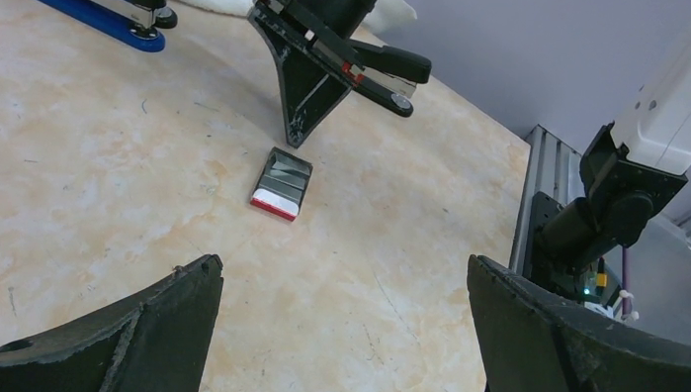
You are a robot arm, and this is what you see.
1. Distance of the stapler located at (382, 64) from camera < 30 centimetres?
no
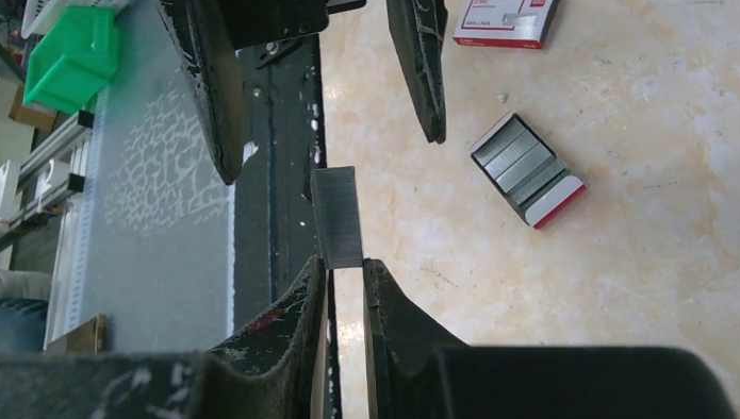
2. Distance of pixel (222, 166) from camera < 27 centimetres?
yes
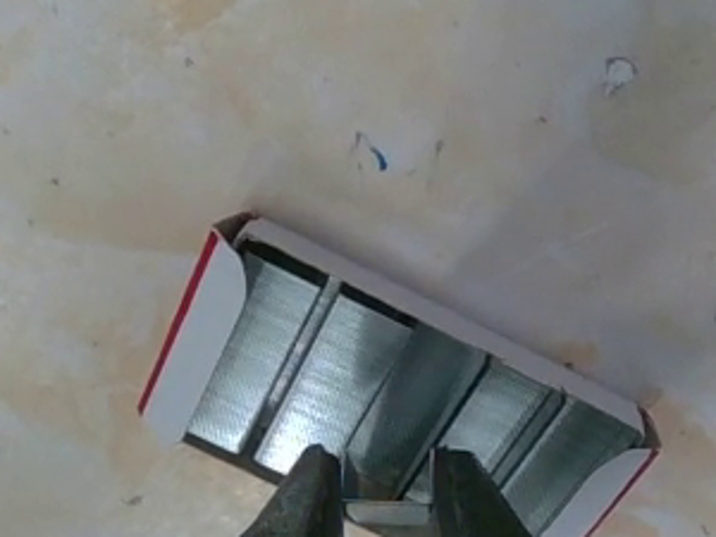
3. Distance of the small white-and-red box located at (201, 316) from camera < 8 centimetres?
no
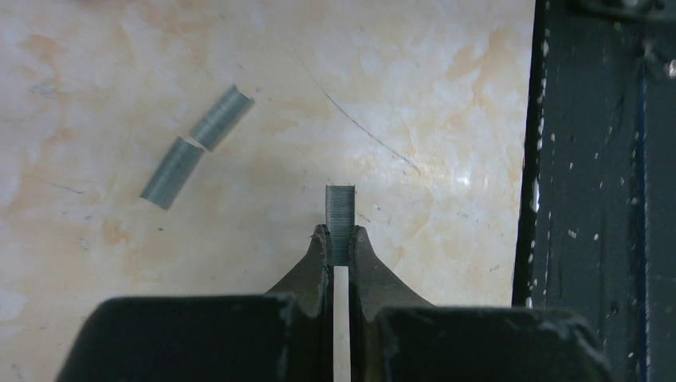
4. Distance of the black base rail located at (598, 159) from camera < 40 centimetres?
yes
